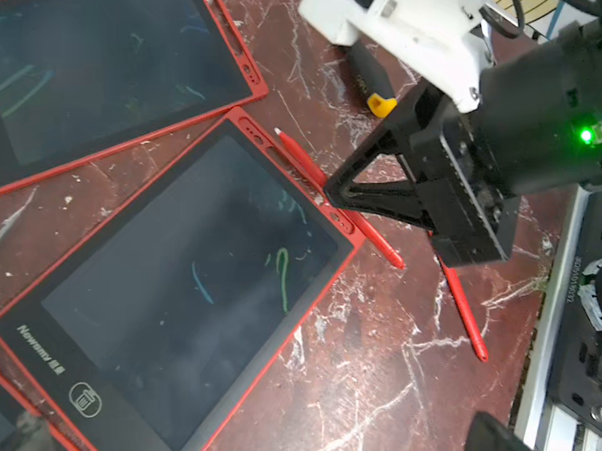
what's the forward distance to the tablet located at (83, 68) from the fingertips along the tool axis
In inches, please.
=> 10.4
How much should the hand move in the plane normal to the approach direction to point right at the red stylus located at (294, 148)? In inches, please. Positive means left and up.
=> [-1.2, -1.4]
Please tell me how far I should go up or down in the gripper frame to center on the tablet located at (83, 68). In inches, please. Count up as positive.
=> 1.0
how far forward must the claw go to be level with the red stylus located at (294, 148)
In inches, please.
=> 10.2
